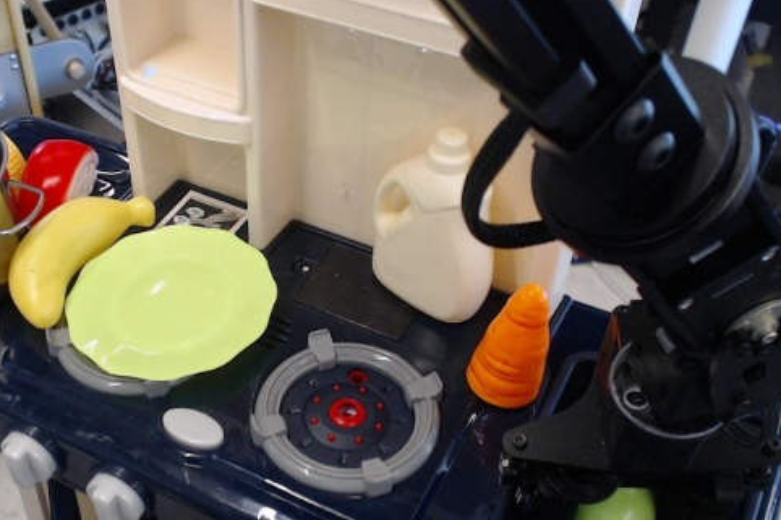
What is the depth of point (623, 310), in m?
0.348
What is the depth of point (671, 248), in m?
0.208
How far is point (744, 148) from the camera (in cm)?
20.6
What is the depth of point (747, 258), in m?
0.242
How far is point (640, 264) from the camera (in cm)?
21.2
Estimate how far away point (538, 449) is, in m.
0.365
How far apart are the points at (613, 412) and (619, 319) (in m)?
0.034
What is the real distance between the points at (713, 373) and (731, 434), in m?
0.100
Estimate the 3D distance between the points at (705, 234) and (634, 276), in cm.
3.7
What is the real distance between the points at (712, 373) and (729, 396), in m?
0.017
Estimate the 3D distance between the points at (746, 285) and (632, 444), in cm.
10.4
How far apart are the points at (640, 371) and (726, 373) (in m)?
0.047
